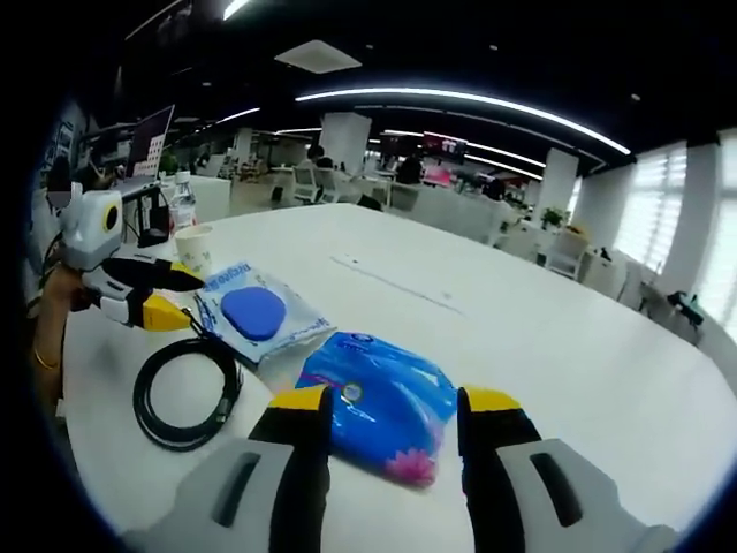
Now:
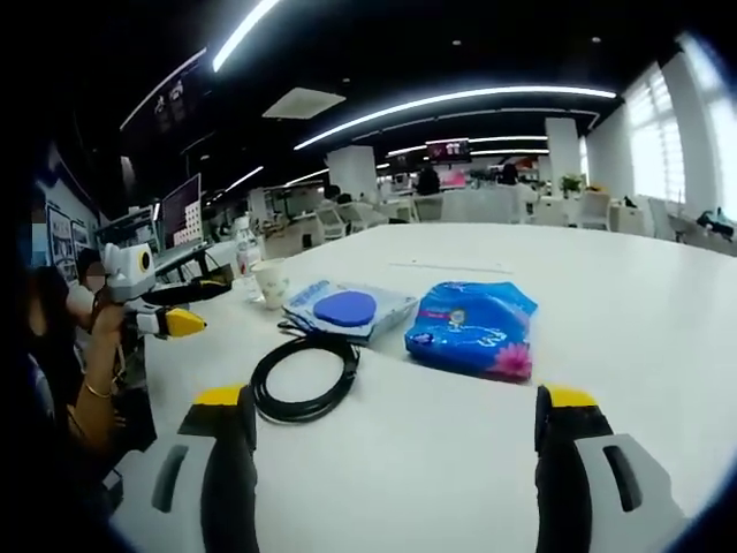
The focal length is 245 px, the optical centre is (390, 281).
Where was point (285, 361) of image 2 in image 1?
[174, 362]
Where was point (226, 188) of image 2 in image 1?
[217, 120]
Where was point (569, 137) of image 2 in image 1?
[567, 173]
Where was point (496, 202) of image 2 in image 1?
[473, 212]
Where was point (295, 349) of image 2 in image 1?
[186, 350]
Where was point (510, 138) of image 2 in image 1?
[509, 155]
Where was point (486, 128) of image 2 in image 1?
[489, 137]
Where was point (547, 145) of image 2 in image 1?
[543, 173]
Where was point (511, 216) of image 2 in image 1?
[484, 230]
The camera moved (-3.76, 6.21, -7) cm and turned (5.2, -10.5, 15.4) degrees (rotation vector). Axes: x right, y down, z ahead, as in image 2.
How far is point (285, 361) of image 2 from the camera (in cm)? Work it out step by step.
In image 1: (174, 362)
Lens distortion: too large to triangulate
Depth ≈ 27.3 cm
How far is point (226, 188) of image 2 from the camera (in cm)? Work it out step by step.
In image 1: (217, 120)
Lens distortion: too large to triangulate
Depth ≈ 477.4 cm
